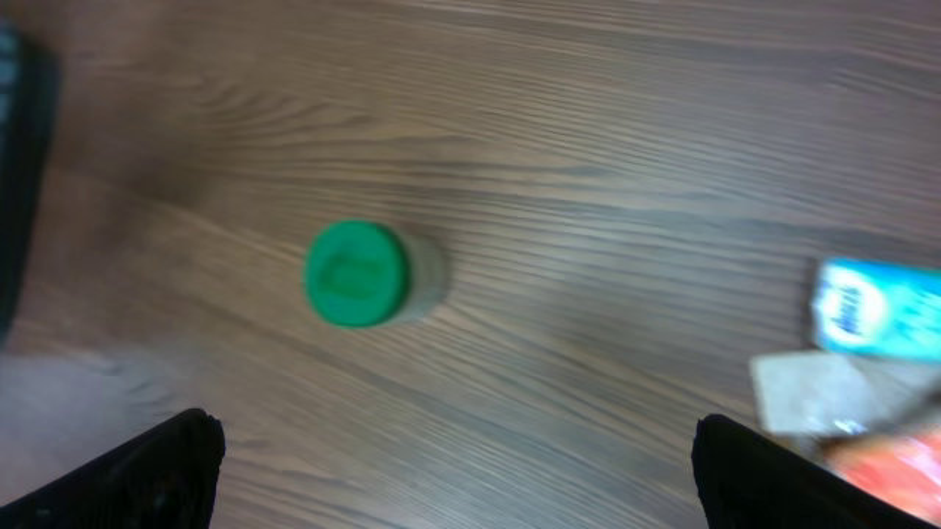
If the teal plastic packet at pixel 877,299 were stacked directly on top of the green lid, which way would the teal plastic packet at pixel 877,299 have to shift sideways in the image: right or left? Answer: left
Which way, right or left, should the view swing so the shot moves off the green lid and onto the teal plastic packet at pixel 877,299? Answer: right
